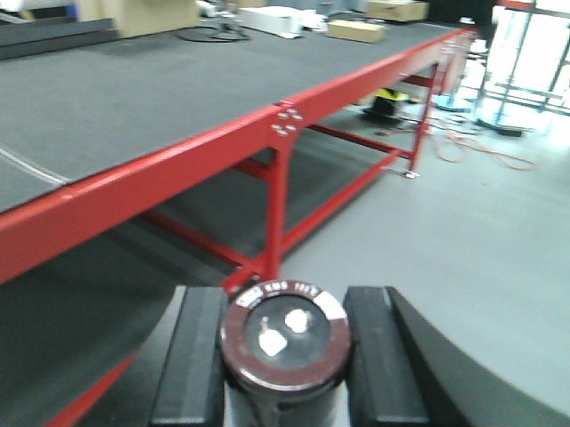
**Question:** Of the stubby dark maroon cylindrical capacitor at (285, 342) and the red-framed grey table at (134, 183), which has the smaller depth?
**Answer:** stubby dark maroon cylindrical capacitor

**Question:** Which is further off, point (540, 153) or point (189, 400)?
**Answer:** point (540, 153)

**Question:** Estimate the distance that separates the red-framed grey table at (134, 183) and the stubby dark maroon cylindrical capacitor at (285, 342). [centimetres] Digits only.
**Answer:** 79.4

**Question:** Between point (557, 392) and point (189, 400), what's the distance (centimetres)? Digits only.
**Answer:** 155.2

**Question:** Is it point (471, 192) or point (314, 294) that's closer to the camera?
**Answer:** point (314, 294)

